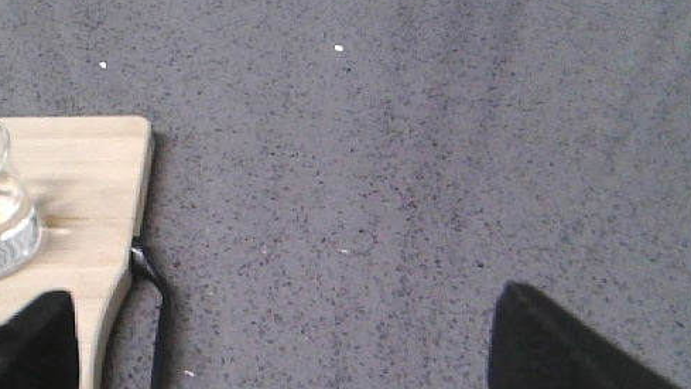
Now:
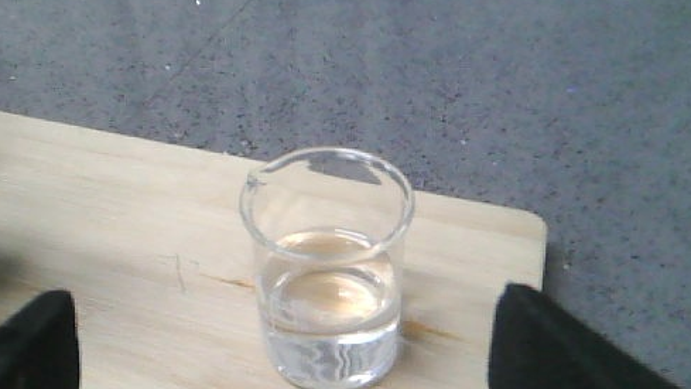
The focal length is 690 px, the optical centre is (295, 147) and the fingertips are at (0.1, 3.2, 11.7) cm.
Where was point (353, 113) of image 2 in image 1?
[11, 55]
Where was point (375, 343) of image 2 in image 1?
[19, 235]
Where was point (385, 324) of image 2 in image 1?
[20, 221]
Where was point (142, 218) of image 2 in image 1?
out of view
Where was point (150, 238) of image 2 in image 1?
out of view
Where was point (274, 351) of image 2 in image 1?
out of view
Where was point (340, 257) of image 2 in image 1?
out of view
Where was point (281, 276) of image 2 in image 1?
out of view
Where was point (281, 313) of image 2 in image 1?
out of view
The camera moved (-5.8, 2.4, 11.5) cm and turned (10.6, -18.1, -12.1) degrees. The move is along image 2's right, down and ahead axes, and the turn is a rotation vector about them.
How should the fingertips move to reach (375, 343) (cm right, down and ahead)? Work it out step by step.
In image 1: (19, 235)
Lens distortion: small
Corrected for the turn = (19, 235) rotated by (-10.6, 18.1, 12.1) degrees = (220, 322)
Shift in x = 220 - 375 = -155 px
Pixels from centre = 220 - 295 = -75 px
Depth = (focal length * move right - pixels from centre * move ahead) / shift = (690 * (-5.8) - (-75) * 11.5) / (-155) = (-4002 - (-862.5)) / (-155) = -3139.5 / (-155) = 20.3 cm
Right of the camera = (x - centre x) * depth / focal length = (375 - 295) * 20.3 / 690 = 2.4 cm
Down from the camera = (y - centre y) * depth / focal length = (343 - 147) * 20.3 / 690 = 5.8 cm
From the fingertips = (right, down, depth) - fingertips = (2.4, 5.8, 20.3) - (0.1, 3.2, 11.7) = (2.3, 2.6, 8.6) cm
Between the fingers? no
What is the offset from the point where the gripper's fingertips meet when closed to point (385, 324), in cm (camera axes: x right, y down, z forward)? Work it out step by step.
In image 1: (20, 221)
Lens distortion: small
Corrected for the turn = (20, 221) rotated by (-10.6, 18.1, 12.1) degrees = (224, 308)
Shift in x = 224 - 385 = -161 px
Pixels from centre = 224 - 295 = -71 px
Depth = (focal length * move right - pixels from centre * move ahead) / shift = (690 * (-5.8) - (-71) * 11.5) / (-161) = (-4002 - (-816.5)) / (-161) = -3185.5 / (-161) = 19.8 cm
Right of the camera = (x - centre x) * depth / focal length = (385 - 295) * 19.8 / 690 = 2.6 cm
Down from the camera = (y - centre y) * depth / focal length = (324 - 147) * 19.8 / 690 = 5.1 cm
From the fingertips = (right, down, depth) - fingertips = (2.6, 5.1, 19.8) - (0.1, 3.2, 11.7) = (2.5, 1.9, 8.1) cm
Between the fingers? no
